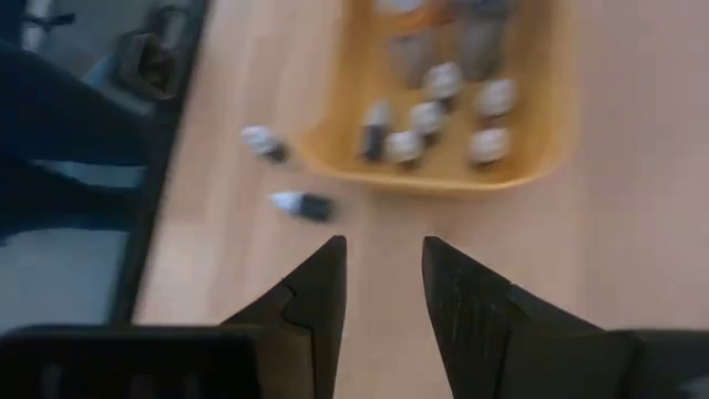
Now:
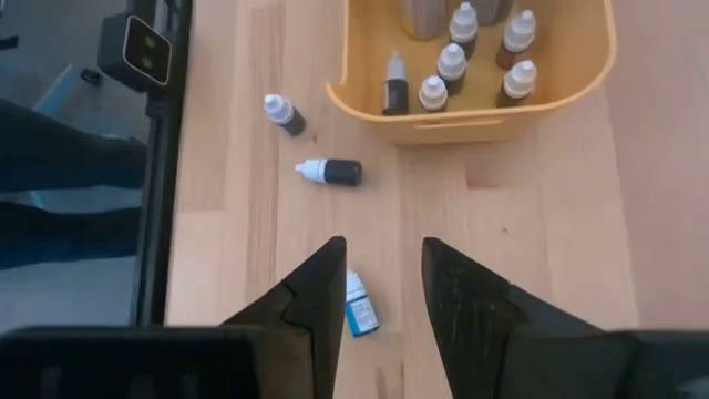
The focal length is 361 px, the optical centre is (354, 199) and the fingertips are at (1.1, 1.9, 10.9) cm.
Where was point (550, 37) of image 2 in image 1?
[527, 106]
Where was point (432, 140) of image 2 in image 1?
[403, 191]
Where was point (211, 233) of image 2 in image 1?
[190, 243]
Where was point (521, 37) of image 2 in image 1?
[494, 104]
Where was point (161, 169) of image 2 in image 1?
[154, 175]
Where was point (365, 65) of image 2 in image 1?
[346, 111]
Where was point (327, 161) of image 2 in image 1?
[303, 194]
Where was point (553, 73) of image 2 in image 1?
[521, 144]
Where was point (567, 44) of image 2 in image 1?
[534, 121]
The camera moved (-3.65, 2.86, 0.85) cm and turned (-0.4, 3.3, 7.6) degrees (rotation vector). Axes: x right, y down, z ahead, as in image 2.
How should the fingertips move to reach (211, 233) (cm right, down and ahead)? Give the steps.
In image 1: (190, 243)
Lens distortion: small
Corrected for the turn = (190, 243) rotated by (0.4, -3.3, -7.6) degrees = (172, 265)
Parallax in x = 172 - 211 = -39 px
Pixels from centre = 172 - 354 = -182 px
Depth = (focal length × move right - pixels from centre × move ahead) / parallax = (361 × (-3.65) - (-182) × 0.85) / (-39) = (-1317.65 - (-154.7)) / (-39) = -1162.95 / (-39) = 29.8 cm
Right of the camera = (x - centre x) × depth / focal length = (211 - 354) × 29.8 / 361 = -11.8 cm
Down from the camera = (y - centre y) × depth / focal length = (233 - 199) × 29.8 / 361 = 2.8 cm
From the fingertips = (right, down, depth) - fingertips = (-11.8, 2.8, 29.8) - (1.1, 1.9, 10.9) = (-12.9, 0.9, 18.9) cm
Between the fingers? no
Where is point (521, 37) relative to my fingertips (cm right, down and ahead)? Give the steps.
In image 1: (494, 104)
Lens distortion: small
Corrected for the turn = (494, 104) rotated by (0.4, -3.3, -7.6) degrees = (457, 87)
Parallax in x = 457 - 521 = -64 px
Pixels from centre = 457 - 354 = 103 px
Depth = (focal length × move right - pixels from centre × move ahead) / parallax = (361 × (-3.65) - 103 × 0.85) / (-64) = (-1317.65 - 87.55) / (-64) = -1405.2 / (-64) = 22.0 cm
Right of the camera ≈ 10.3 cm
Down from the camera ≈ -10.0 cm
From the fingertips = (right, down, depth) - fingertips = (10.3, -10.0, 22.0) - (1.1, 1.9, 10.9) = (9.2, -11.9, 11.1) cm
Between the fingers? no
